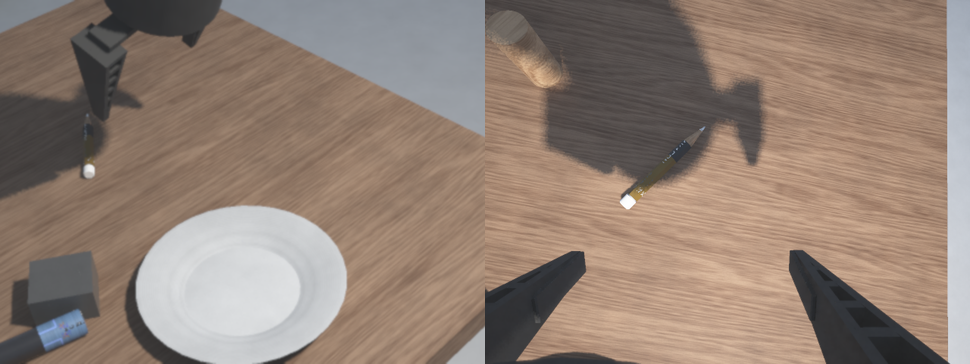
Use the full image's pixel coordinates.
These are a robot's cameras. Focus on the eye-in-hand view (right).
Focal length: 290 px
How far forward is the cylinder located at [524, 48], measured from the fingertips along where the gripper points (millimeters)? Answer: Around 83 millimeters.
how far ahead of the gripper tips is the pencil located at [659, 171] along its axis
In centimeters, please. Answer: Around 9.5 centimeters.
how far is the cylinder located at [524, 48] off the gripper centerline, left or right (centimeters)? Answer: 11.7 centimeters to the left.
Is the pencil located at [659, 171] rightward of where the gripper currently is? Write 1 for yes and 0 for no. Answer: 0
